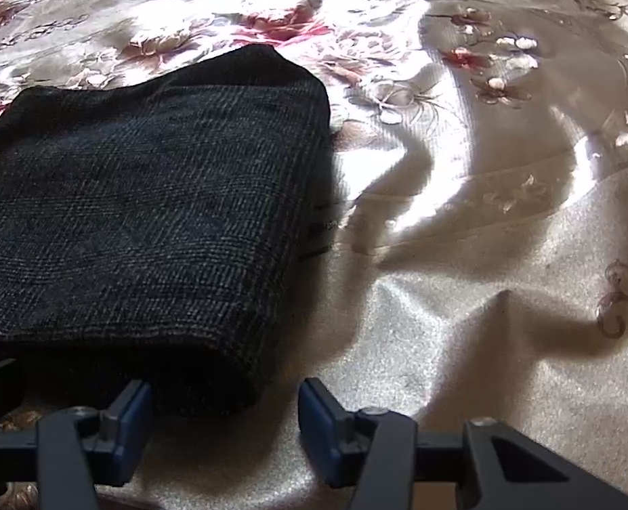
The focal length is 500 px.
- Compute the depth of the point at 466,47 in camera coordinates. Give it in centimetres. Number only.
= 35.6
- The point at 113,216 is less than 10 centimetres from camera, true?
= no
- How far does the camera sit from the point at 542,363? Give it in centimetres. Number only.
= 18.6
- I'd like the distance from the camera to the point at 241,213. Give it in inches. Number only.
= 7.7
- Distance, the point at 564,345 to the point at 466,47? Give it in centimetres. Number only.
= 25.7
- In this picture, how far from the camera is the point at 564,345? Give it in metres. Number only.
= 0.189
